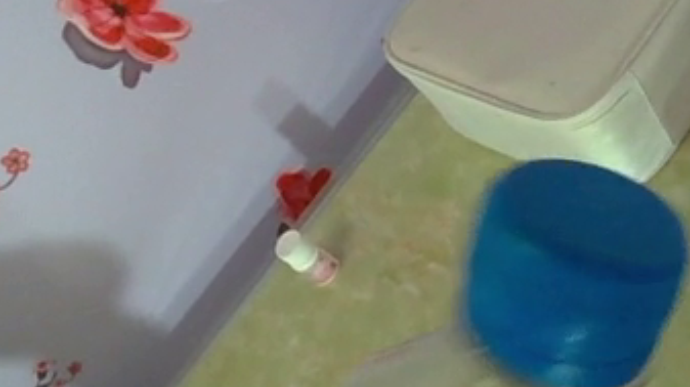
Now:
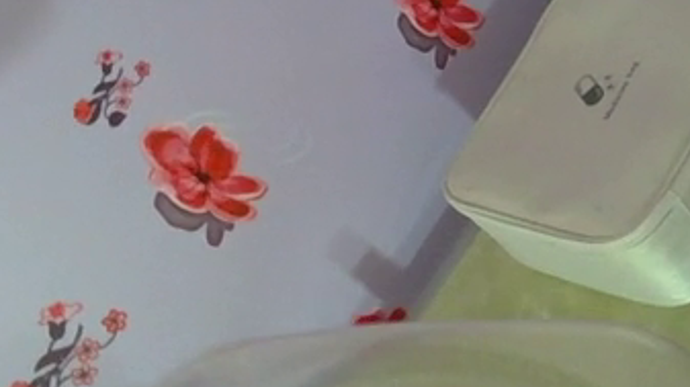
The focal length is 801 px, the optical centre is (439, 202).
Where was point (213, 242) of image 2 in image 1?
[129, 83]
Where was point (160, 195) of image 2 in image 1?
[70, 26]
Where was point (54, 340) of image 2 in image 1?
out of view
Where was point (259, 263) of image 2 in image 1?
[178, 110]
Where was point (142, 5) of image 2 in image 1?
out of view
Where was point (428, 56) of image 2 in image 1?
out of view
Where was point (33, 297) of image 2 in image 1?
out of view
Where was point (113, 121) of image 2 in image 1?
out of view
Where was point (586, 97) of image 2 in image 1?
out of view
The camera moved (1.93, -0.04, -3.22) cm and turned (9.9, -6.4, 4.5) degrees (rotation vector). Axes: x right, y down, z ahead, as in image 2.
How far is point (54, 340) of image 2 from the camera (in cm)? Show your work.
In image 1: out of view, so can't triangulate
Depth ≈ 64.9 cm
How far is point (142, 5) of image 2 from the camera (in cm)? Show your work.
In image 1: out of view, so can't triangulate
Depth ≈ 62.9 cm
